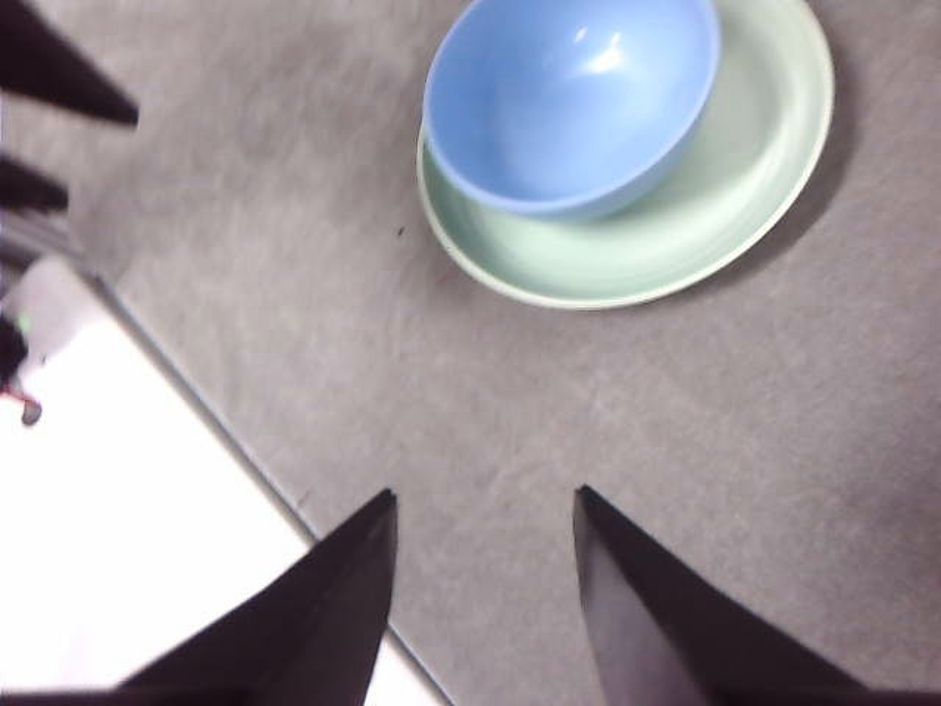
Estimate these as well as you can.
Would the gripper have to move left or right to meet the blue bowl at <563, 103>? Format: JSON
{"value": "right"}
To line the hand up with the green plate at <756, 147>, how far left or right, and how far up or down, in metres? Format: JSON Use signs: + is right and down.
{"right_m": 0.128, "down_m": -0.048}
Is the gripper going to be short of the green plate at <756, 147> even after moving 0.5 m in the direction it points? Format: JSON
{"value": false}
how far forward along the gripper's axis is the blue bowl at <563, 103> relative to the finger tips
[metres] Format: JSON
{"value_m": 0.273}
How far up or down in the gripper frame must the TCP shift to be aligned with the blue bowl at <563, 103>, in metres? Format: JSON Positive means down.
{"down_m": -0.067}
